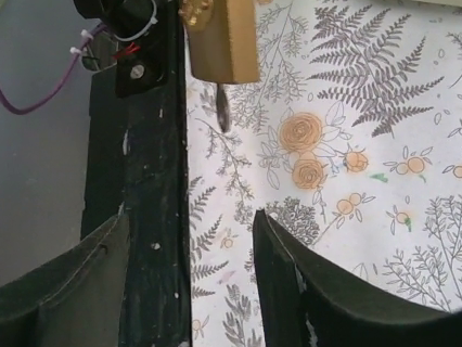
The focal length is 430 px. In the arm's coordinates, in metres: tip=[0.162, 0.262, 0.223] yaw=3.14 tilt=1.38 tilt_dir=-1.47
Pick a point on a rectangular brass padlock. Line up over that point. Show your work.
Rectangular brass padlock: pixel (218, 12)
Spot straight below the gripper: (324, 310)
Error right in the picture ≈ 0.029 m (measured parallel to the ground, though from here the point appears left of the landing spot)
Error up in the picture ≈ 0.053 m
Picture right, in the arm's axes = (cos(yaw), sin(yaw)) = (cos(3.14), sin(3.14)) = (-1.000, 0.002)
Picture up, in the arm's axes = (-sin(yaw), cos(yaw)) = (-0.002, -1.000)
Move = error right · picture right + error up · picture up = 0.029 · (-1.000, 0.002) + 0.053 · (-0.002, -1.000) = (-0.029, -0.053) m
New position = tip + move = (0.162, 0.262) + (-0.029, -0.053) = (0.133, 0.209) m
Distance to move = √((-0.029)² + (-0.053)²) = 0.060 m
Already lined up (within 0.02 m)? 0.060 ≥ 0.02, so no
